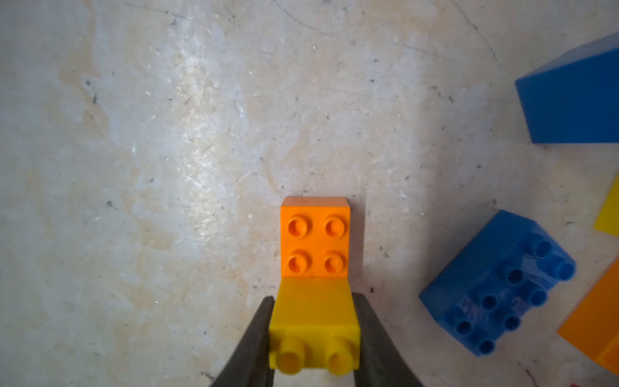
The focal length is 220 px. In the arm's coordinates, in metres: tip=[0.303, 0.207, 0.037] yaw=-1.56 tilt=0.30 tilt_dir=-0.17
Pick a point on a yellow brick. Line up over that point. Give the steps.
Yellow brick: at (314, 331)
Where the gripper would land: (312, 313)
Error right in the image ≈ 0.000 m
Error up in the image ≈ 0.010 m (measured parallel to the ground, though from here the point appears below the landing spot)
Image right, in the arm's axes = (cos(yaw), sin(yaw)) = (cos(-1.56), sin(-1.56)) = (0.011, -1.000)
Image up, in the arm's axes = (-sin(yaw), cos(yaw)) = (1.000, 0.011)
Move = error right × image right + error up × image up = 0.000 × (0.011, -1.000) + 0.010 × (1.000, 0.011) = (0.010, 0.000) m
New position = tip + move = (0.303, 0.207) + (0.010, 0.000) = (0.313, 0.207) m
Length of the move = √(0.010² + 0.000²) = 0.010 m
Lined up to begin with (within 0.02 m)? 0.010 < 0.02, so yes
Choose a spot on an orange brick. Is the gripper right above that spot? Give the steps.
Orange brick: at (314, 218)
Where the gripper would land: (312, 313)
Error right in the image ≈ 0.001 m
Error up in the image ≈ 0.038 m
Image right, in the arm's axes = (cos(yaw), sin(yaw)) = (cos(-1.56), sin(-1.56)) = (0.011, -1.000)
Image up, in the arm's axes = (-sin(yaw), cos(yaw)) = (1.000, 0.011)
Move = error right × image right + error up × image up = 0.001 × (0.011, -1.000) + 0.038 × (1.000, 0.011) = (0.038, -0.001) m
New position = tip + move = (0.303, 0.207) + (0.038, -0.001) = (0.341, 0.206) m
Length of the move = √(0.038² + (-0.001)²) = 0.038 m
Lined up (within 0.02 m)? 0.038 ≥ 0.02, so no
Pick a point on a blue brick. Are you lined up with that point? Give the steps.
Blue brick: at (499, 278)
Where the gripper would land: (312, 313)
Error right in the image ≈ 0.088 m
Error up in the image ≈ 0.011 m
Image right, in the arm's axes = (cos(yaw), sin(yaw)) = (cos(-1.56), sin(-1.56)) = (0.011, -1.000)
Image up, in the arm's axes = (-sin(yaw), cos(yaw)) = (1.000, 0.011)
Move = error right × image right + error up × image up = 0.088 × (0.011, -1.000) + 0.011 × (1.000, 0.011) = (0.012, -0.088) m
New position = tip + move = (0.303, 0.207) + (0.012, -0.088) = (0.315, 0.119) m
Length of the move = √(0.012² + (-0.088)²) = 0.089 m
Lined up (within 0.02 m)? 0.089 ≥ 0.02, so no
